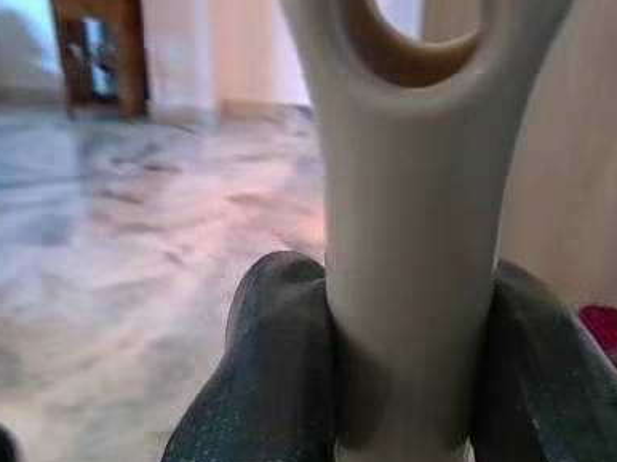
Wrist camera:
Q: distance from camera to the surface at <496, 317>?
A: about 79 millimetres
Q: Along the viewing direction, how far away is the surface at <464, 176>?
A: about 65 millimetres
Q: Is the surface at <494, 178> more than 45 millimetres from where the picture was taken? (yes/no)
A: yes
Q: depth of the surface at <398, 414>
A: about 82 millimetres
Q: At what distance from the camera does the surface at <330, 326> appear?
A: about 79 millimetres
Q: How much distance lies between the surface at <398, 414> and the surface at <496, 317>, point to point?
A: about 17 millimetres
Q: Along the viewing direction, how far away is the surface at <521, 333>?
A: about 73 millimetres
